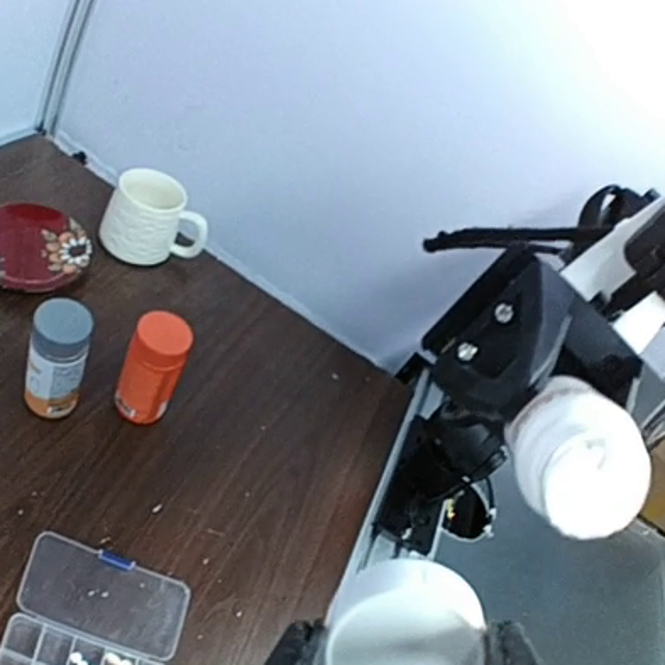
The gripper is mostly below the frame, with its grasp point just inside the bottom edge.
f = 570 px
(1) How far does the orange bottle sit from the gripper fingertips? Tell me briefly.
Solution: 0.430 meters.
